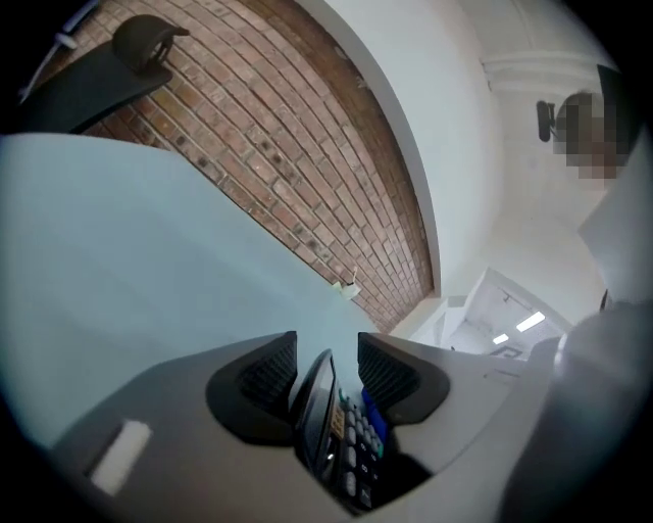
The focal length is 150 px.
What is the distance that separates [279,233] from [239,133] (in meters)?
0.378

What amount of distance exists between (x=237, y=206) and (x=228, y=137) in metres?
0.232

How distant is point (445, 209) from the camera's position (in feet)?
2.395

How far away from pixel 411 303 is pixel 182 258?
1.786 m

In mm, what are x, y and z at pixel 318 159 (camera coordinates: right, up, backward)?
(-27, 367, -513)

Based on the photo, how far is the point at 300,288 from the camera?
1.425ft

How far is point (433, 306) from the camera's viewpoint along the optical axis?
4.894 feet

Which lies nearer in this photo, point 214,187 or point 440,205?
point 214,187

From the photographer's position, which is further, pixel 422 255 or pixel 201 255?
pixel 422 255

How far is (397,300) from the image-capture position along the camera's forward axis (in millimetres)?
1293

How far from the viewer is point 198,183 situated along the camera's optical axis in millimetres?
316

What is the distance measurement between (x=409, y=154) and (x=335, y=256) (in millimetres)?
585

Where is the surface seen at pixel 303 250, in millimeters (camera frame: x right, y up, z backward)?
(-99, 37, -666)

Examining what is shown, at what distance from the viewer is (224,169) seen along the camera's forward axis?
40.4 cm

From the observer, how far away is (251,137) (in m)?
0.391

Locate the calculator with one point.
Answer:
[332,419]

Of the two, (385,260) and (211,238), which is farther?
(385,260)

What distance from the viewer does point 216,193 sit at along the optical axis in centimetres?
38.7
